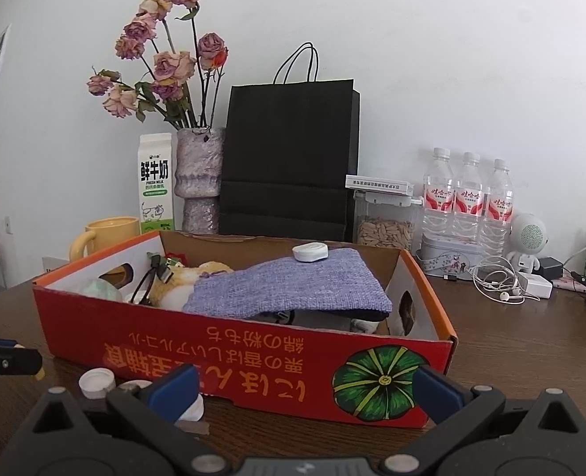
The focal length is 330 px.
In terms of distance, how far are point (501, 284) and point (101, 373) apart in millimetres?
573

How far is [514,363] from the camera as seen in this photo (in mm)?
254

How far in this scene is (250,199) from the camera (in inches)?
24.91

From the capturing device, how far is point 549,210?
0.541 meters

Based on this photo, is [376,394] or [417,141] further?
[417,141]

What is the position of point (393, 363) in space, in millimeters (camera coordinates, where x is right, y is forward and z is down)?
(57, 171, 70)

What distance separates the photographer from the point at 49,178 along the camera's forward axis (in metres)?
1.004

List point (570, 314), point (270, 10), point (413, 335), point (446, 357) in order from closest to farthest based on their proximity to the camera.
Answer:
1. point (446, 357)
2. point (413, 335)
3. point (570, 314)
4. point (270, 10)

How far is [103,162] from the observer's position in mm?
886

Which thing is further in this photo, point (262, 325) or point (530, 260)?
point (530, 260)

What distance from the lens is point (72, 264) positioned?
0.890ft

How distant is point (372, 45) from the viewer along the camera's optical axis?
0.604 m

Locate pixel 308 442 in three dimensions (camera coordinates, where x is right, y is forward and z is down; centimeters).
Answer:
(0.9, 17.2, 12.4)

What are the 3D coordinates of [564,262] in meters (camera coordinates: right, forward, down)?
(0.595, 0.541, 0.027)

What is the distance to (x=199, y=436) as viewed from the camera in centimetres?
17.1

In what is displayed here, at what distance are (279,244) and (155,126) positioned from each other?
61.6 centimetres

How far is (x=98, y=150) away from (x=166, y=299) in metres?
0.864

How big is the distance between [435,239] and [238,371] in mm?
439

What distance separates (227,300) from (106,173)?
891 mm

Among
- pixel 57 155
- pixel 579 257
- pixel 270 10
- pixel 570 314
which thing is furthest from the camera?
pixel 57 155

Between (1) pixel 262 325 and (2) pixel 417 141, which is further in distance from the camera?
(2) pixel 417 141

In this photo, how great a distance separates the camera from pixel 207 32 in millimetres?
707

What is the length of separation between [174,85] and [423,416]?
2.072 ft
